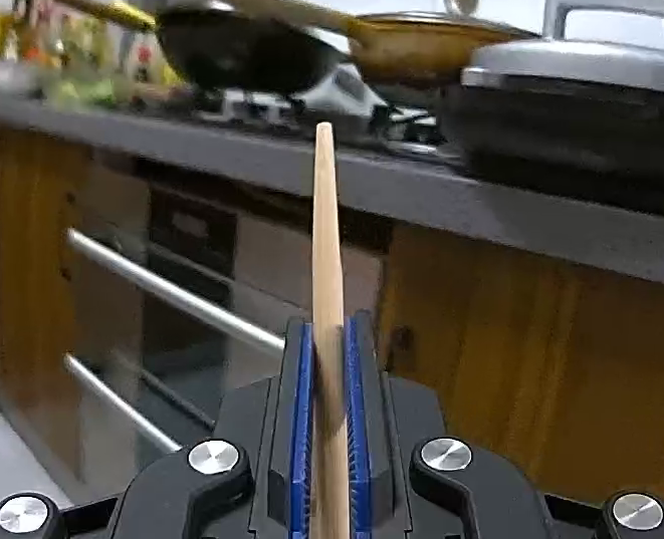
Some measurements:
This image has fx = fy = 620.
Input: am i right that the surface at 274,325 is further from camera than the surface at 131,259
Reply YES or NO.
Output: NO
Input: What is the direct line distance between the surface at 593,325 and the surface at 582,413 (cm)?
Output: 7.2
Input: How far into the scene is the surface at 109,28, counting from the camera (cm)?
Output: 164.6
Input: Need to know if the surface at 119,532 is further from the camera than the surface at 593,325. Reply YES or NO.
Output: NO
Input: Camera-wise, the surface at 582,413 or the surface at 368,191, which is closer?
Output: surface at 582,413
Input: Kindly provide the distance between the surface at 131,259 and the surface at 119,532. Use cm.
Output: 83.7
